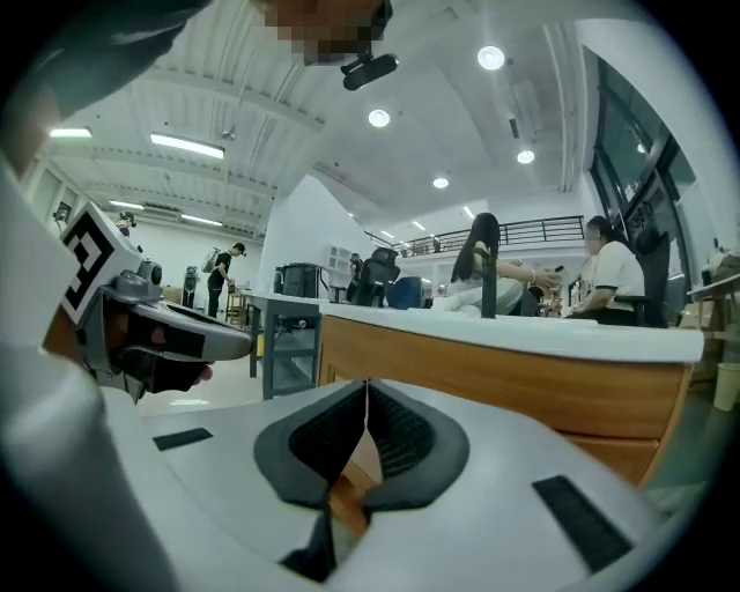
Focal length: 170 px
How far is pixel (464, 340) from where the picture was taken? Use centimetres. Roughly 17.9 centimetres.
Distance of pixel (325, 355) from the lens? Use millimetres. Roughly 386 millimetres.
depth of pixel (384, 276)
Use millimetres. Roughly 1790 millimetres.
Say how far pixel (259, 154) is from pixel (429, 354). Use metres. Roughly 3.402 metres.
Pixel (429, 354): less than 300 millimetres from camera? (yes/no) Yes.
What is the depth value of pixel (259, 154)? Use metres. Roughly 2.057 metres.
